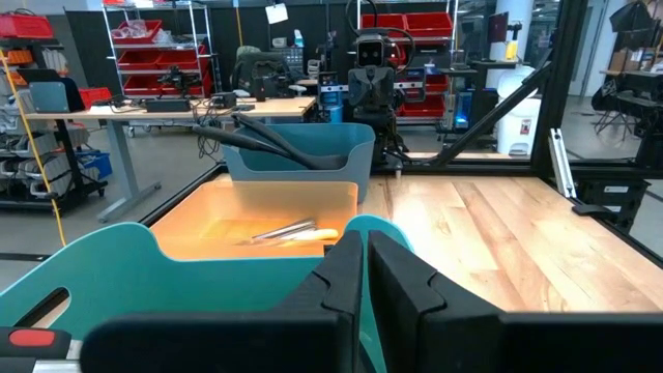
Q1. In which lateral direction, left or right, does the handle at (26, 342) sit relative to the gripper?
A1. Left

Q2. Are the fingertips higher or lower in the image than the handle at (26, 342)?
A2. Higher

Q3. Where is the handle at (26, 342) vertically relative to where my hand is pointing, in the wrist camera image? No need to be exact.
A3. Down by 3 in

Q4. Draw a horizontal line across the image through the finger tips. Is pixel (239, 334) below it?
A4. Yes

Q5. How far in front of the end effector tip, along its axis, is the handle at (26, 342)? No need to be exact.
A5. Approx. 2 in

